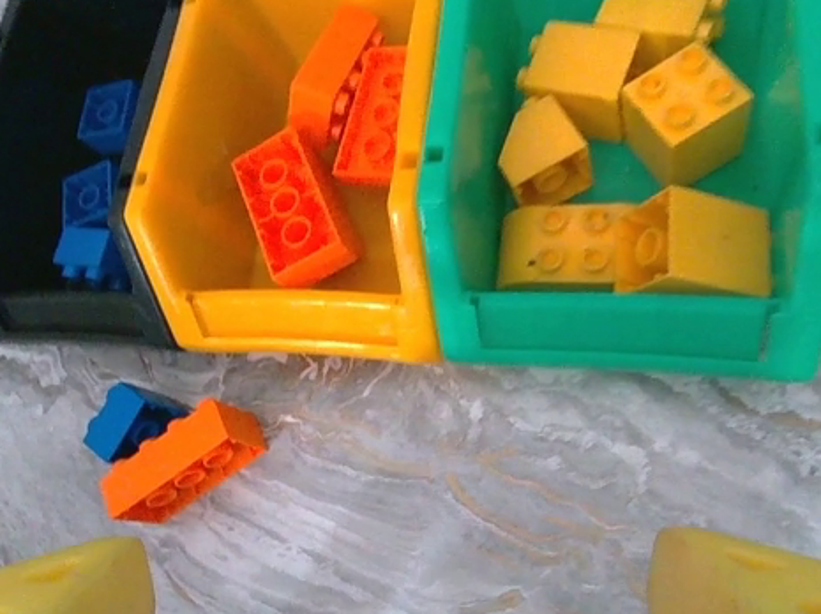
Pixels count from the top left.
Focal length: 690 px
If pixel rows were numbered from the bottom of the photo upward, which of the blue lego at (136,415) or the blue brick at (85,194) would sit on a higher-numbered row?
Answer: the blue brick
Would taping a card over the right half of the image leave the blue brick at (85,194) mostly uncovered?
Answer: yes
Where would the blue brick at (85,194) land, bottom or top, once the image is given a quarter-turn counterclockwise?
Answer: bottom
